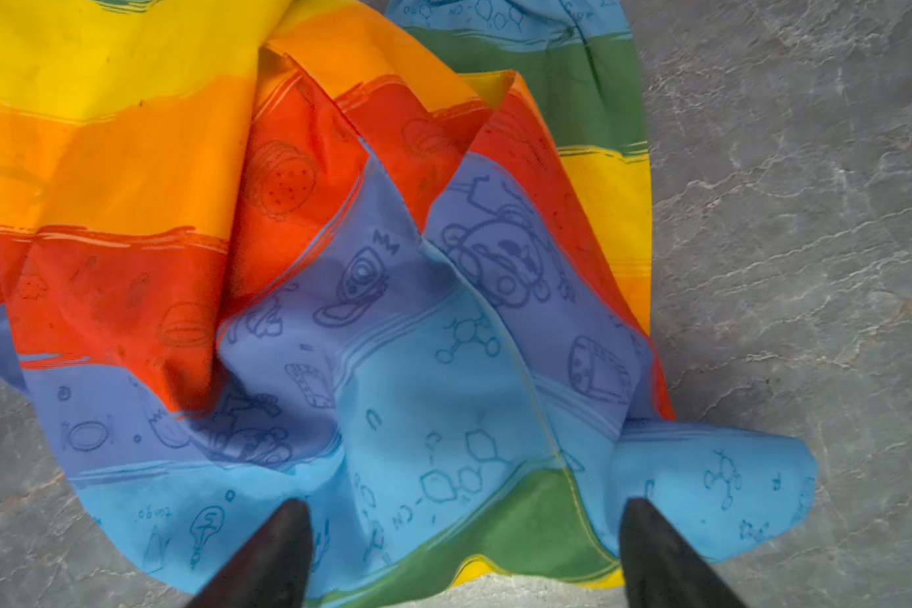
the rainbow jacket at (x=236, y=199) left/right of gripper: left
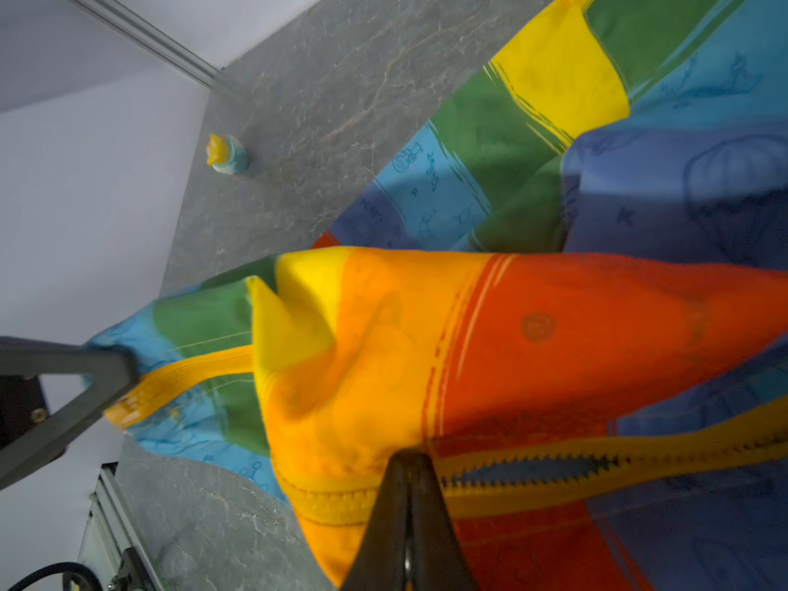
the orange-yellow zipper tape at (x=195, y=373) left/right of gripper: left
